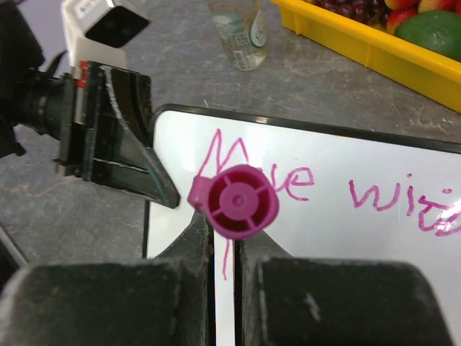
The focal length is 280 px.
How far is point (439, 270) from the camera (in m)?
0.158
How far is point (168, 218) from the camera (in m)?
0.244
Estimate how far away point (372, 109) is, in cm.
33.8
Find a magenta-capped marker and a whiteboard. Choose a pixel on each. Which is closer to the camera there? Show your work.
Magenta-capped marker: pixel (238, 200), depth ≈ 6.4 cm
Whiteboard: pixel (364, 194), depth ≈ 17.3 cm
Compare the depths: 6.4 < 17.3
Closer: magenta-capped marker
